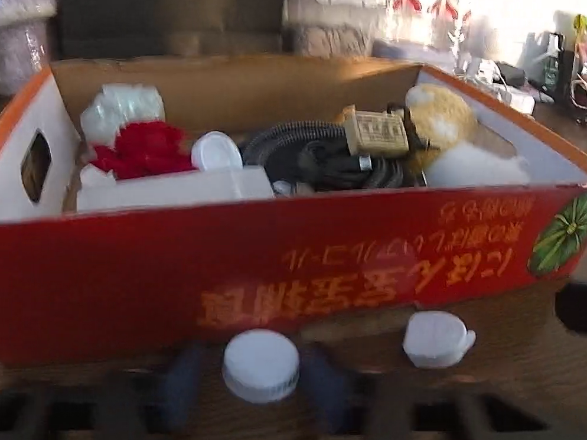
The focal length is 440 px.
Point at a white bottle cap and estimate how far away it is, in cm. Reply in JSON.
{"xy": [260, 366], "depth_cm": 15.8}
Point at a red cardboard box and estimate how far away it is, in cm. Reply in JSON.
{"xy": [376, 273], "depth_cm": 17.3}
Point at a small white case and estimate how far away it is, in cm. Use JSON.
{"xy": [435, 338], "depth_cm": 17.2}
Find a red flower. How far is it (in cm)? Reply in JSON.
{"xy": [140, 149], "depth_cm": 21.5}
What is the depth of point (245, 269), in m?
0.153
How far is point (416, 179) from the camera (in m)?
0.251
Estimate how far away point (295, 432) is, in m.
0.147
